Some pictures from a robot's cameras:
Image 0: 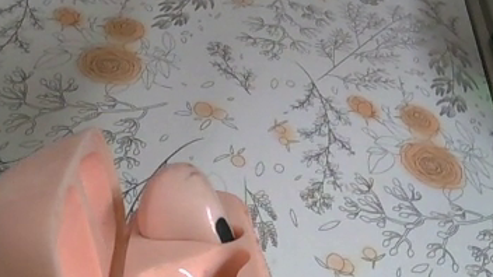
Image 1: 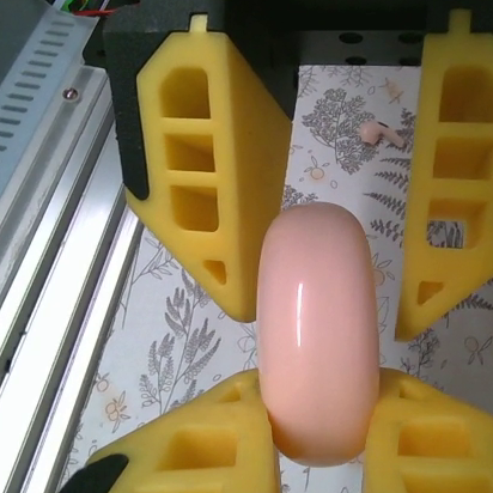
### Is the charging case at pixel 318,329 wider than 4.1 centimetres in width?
nope

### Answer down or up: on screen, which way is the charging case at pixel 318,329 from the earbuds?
down

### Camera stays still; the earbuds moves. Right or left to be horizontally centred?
left

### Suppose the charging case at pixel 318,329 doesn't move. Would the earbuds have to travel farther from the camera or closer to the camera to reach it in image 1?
closer

